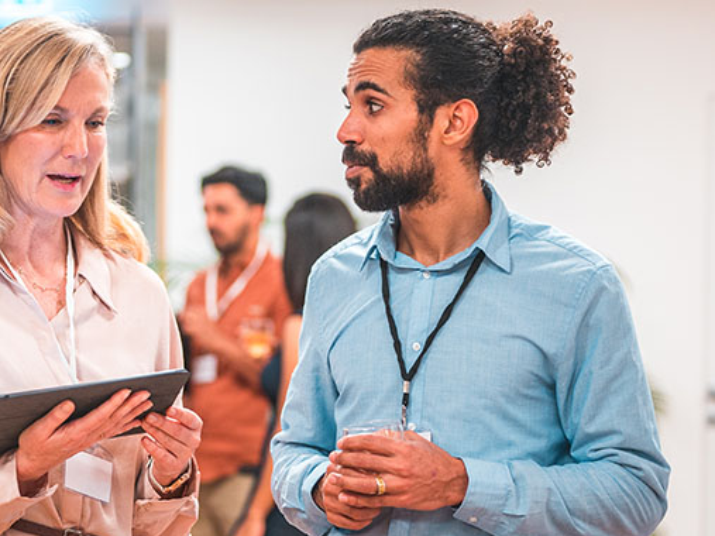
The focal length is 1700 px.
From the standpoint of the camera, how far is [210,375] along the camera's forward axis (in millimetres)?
4965

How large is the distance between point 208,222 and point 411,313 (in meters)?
2.94

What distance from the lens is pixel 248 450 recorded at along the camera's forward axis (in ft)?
16.6

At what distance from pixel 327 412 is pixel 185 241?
13.7ft

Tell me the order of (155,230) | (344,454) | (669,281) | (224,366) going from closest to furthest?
(344,454)
(224,366)
(669,281)
(155,230)

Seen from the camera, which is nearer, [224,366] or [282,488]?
[282,488]

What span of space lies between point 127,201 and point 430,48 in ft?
17.2

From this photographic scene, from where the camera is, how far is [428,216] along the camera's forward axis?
83.3 inches

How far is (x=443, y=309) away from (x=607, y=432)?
0.79 feet

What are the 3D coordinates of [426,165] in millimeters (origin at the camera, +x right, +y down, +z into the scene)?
(84, -125, 2098)

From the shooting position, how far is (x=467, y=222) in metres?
2.12

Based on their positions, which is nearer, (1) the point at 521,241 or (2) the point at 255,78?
(1) the point at 521,241

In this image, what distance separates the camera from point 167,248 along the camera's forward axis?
6.36 m

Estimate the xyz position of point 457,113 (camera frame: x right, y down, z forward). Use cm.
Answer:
(12, -19, 211)

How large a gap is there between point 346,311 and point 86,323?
0.33m

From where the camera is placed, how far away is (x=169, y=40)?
22.6ft

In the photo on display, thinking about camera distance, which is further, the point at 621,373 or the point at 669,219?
the point at 669,219

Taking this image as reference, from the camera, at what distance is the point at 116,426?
1.94 meters

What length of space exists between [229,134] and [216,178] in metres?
1.42

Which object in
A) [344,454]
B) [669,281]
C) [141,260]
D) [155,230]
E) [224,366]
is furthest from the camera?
[155,230]

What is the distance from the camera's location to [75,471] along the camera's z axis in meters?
2.02

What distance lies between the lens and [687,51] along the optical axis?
6.12m

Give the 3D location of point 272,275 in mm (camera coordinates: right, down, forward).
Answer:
(-253, 23, 5066)
